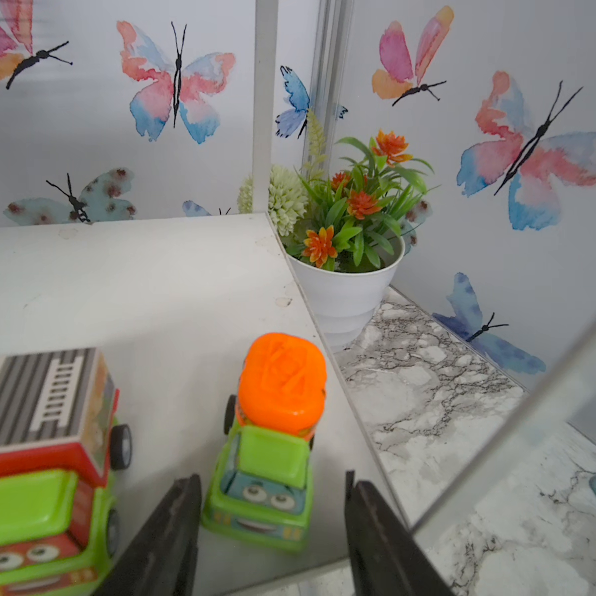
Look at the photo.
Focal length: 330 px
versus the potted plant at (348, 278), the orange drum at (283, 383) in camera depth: closer
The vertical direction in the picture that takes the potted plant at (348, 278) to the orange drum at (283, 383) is down.
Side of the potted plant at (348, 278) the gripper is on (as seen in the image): left
